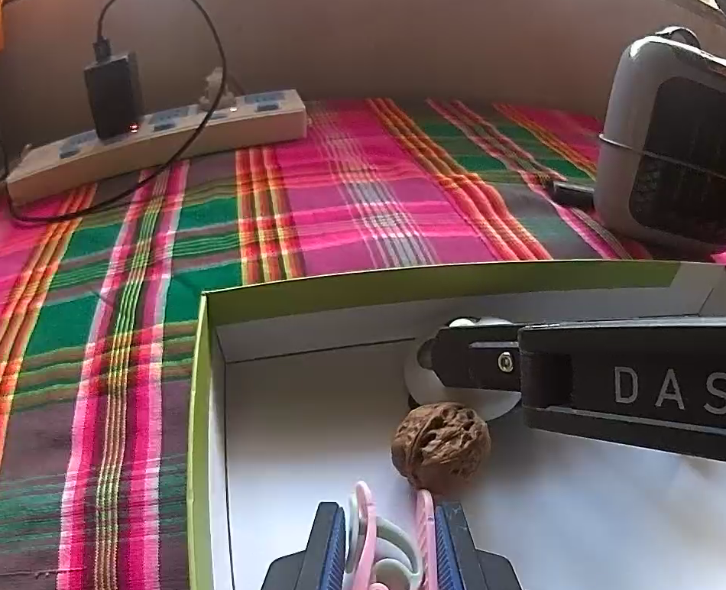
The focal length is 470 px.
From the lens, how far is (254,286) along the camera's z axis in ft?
0.51

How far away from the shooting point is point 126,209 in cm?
28.2

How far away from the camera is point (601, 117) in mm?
523

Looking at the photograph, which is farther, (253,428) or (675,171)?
(675,171)

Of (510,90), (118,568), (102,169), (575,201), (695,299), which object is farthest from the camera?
(510,90)

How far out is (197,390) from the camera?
12.3 centimetres

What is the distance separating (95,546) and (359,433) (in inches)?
3.80

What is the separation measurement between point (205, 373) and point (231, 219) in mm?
142

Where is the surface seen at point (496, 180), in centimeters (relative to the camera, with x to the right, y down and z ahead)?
(9.0, -8.2, 31.1)

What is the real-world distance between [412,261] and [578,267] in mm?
80

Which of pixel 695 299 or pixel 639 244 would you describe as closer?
pixel 695 299

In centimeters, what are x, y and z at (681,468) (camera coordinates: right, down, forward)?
(12.0, 5.9, 13.9)

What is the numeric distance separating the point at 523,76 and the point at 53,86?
0.53 m

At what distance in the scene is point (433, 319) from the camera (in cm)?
18.0

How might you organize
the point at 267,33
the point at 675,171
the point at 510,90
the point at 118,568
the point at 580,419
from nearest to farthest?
the point at 580,419 → the point at 118,568 → the point at 675,171 → the point at 267,33 → the point at 510,90

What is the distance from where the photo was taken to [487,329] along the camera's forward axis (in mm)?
129

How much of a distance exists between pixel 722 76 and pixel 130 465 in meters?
0.34

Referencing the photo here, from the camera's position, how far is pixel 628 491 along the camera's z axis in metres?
0.13

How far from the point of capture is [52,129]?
428mm

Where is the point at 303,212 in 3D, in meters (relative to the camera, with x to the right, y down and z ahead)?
(-0.034, -0.048, 0.266)

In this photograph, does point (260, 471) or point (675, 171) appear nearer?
point (260, 471)

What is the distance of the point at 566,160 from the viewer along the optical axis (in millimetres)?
368

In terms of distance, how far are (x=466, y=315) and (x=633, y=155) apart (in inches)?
6.00
